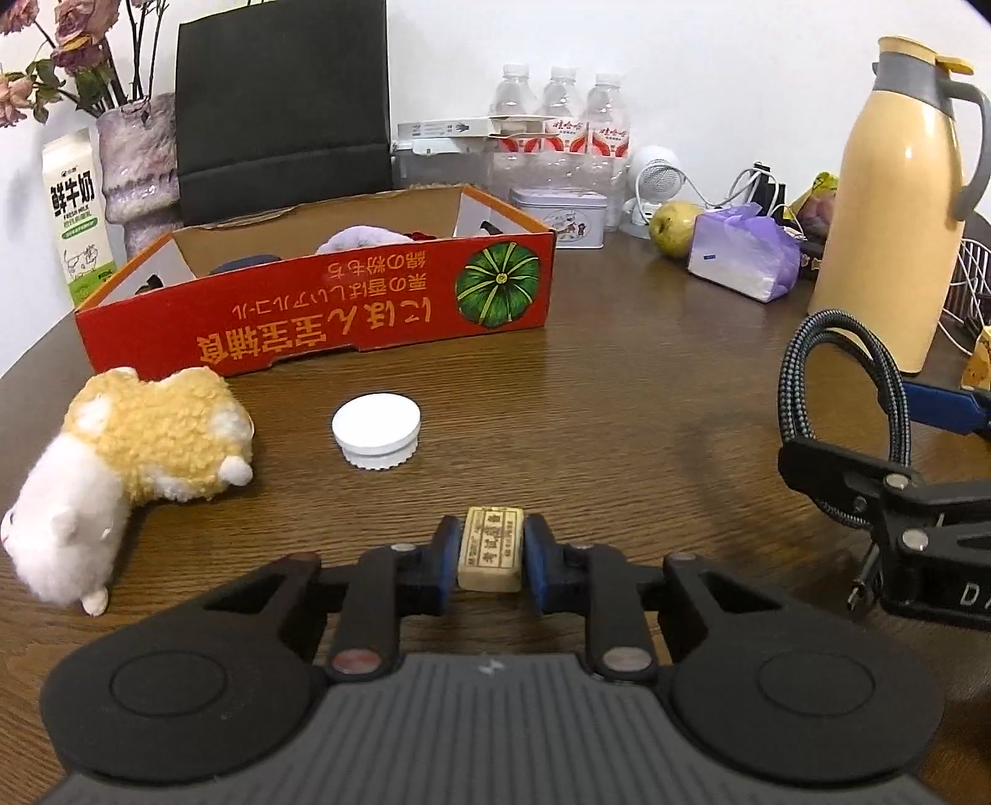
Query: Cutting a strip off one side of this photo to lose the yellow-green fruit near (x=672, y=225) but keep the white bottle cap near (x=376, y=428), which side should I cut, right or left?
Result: Right.
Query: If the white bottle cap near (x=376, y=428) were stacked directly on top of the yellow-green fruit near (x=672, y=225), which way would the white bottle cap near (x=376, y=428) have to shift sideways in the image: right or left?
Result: Right.
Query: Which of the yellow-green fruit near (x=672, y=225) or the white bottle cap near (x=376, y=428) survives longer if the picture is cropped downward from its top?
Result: The white bottle cap.
